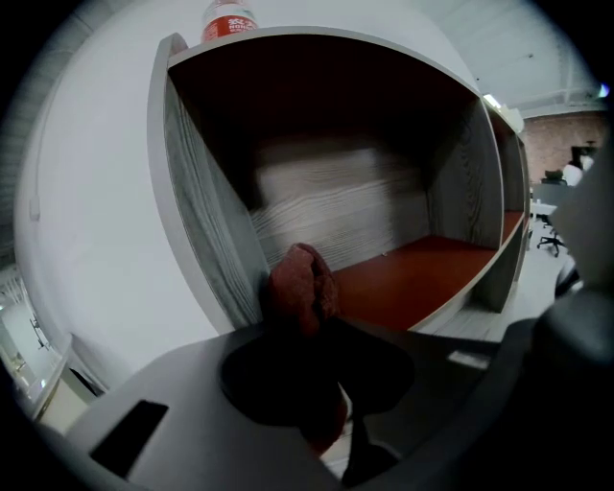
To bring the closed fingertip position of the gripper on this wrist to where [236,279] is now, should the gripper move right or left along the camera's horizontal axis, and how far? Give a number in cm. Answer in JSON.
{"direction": "left", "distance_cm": 5.6}

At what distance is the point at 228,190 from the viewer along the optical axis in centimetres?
12.0

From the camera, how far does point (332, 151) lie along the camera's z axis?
0.18 meters

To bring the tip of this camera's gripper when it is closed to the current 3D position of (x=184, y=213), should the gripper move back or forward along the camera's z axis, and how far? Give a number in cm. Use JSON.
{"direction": "back", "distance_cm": 5.5}

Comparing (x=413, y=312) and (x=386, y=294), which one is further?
(x=386, y=294)

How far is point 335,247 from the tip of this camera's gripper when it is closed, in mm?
111

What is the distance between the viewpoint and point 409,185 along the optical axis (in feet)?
0.68

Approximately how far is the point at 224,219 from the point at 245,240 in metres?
0.04

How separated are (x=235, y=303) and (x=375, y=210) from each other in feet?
0.69

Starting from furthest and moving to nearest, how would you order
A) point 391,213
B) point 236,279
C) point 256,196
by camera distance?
point 391,213
point 256,196
point 236,279

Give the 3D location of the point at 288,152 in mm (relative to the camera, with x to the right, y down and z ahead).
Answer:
(-27, -119, 168)

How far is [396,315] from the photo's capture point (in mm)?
108

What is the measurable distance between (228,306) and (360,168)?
220mm

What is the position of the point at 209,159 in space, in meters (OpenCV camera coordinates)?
(-0.076, -0.065, 0.088)

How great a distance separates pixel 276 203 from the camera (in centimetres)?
17.9

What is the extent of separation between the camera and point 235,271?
0.296 ft

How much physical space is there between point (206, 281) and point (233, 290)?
0.076ft

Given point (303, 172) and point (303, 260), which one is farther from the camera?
point (303, 172)

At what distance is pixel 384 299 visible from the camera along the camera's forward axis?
0.13 metres

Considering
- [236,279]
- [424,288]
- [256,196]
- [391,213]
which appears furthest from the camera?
[391,213]

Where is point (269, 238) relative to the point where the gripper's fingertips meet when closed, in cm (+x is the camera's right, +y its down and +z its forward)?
(-6.1, -6.2, 7.6)

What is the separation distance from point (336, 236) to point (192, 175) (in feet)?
0.57

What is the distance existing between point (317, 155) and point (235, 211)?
0.13 metres

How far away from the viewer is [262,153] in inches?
6.40

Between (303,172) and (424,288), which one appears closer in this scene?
(424,288)

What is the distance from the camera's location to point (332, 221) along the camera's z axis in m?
0.20

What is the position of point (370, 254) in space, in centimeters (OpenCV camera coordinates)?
(9.6, 1.5, 21.7)
